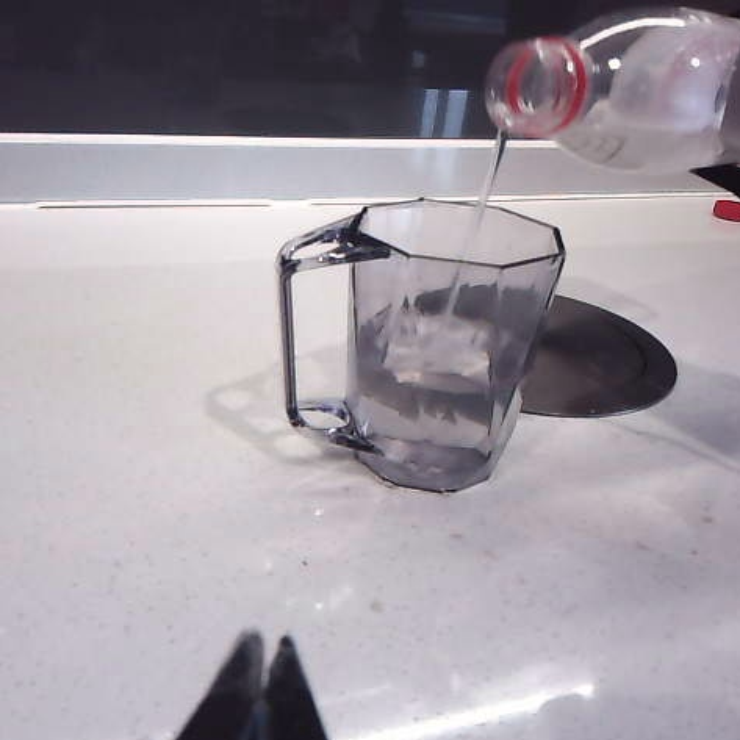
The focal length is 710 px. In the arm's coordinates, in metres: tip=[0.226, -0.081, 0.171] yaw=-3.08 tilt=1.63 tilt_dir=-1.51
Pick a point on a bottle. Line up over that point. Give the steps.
Bottle: pixel (628, 93)
Going straight down, the gripper lands: below the image
Gap right in the image ≈ 0.108 m
Gap up in the image ≈ 0.203 m
Image right, in the arm's axes = (cos(yaw), sin(yaw)) = (cos(-3.08), sin(-3.08)) = (-0.998, -0.062)
Image up, in the arm's axes = (-sin(yaw), cos(yaw)) = (0.062, -0.998)
Move = gap right × image right + gap up × image up = 0.108 × (-0.998, -0.062) + 0.203 × (0.062, -0.998) = (-0.095, -0.209) m
New position = tip + move = (0.226, -0.081) + (-0.095, -0.209) = (0.131, -0.290) m
Length of the move = √((-0.095)² + (-0.209)²) = 0.230 m
Already lined up (within 0.02 m)? 0.230 ≥ 0.02, so no
